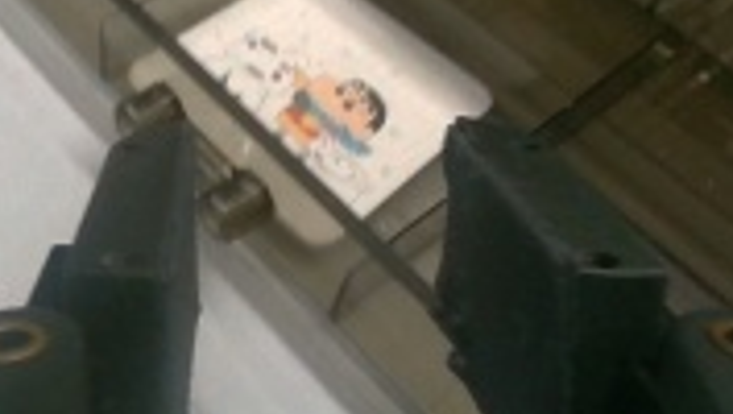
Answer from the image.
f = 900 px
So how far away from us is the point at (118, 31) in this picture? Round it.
About 17 cm
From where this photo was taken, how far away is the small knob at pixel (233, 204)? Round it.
About 16 cm
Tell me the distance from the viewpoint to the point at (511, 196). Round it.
About 9 cm
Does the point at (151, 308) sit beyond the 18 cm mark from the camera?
No
